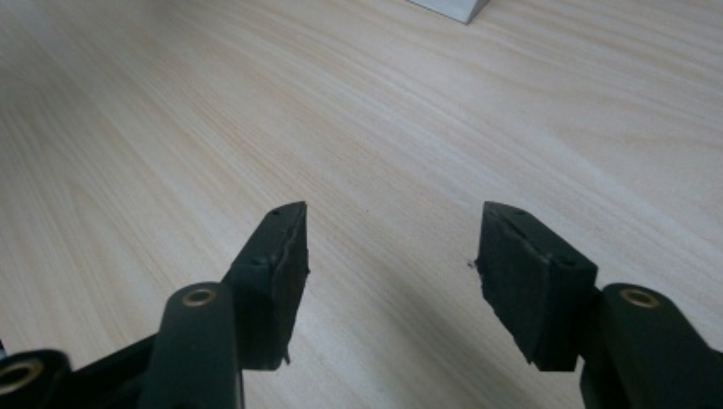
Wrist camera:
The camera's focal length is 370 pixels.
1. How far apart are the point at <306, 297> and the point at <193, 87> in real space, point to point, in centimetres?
roughly 14.8 centimetres
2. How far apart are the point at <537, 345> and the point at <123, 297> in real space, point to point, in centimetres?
roughly 18.0 centimetres
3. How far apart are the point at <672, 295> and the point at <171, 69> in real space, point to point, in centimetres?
roughly 27.5 centimetres
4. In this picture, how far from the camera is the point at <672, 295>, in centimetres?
roughly 12.7 centimetres
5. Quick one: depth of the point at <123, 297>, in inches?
roughly 6.9 inches
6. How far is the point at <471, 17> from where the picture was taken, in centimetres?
roughly 19.2 centimetres
